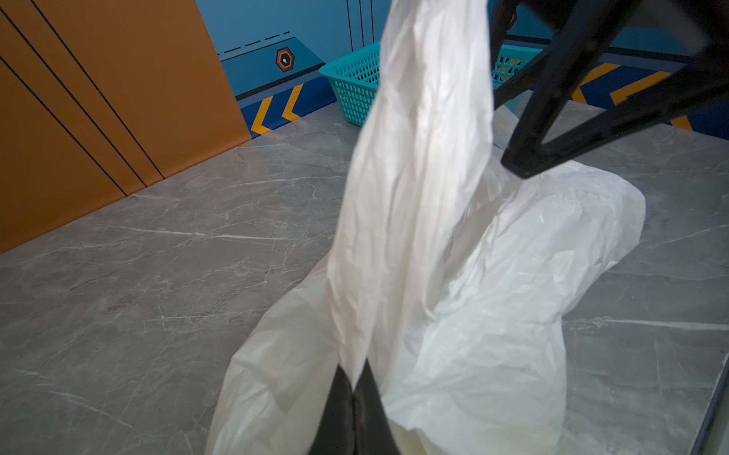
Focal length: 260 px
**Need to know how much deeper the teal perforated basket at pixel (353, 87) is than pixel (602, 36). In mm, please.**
388 mm.

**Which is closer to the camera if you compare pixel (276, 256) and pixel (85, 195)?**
Pixel (276, 256).

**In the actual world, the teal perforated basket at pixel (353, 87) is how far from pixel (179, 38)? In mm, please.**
320 mm.

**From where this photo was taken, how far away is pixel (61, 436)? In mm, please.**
238 mm.

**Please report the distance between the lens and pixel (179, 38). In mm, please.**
445 mm.

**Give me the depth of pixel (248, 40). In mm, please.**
510 mm.

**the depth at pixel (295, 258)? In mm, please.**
351 mm.

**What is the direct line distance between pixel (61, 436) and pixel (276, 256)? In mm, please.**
251 mm.

